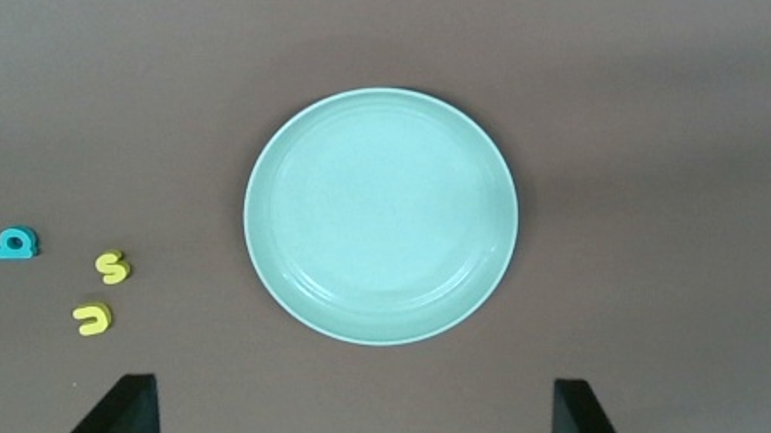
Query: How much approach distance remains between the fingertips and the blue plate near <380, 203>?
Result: 0.340m
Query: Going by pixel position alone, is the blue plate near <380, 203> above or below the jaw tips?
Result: above
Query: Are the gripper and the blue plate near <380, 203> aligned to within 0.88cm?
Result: no
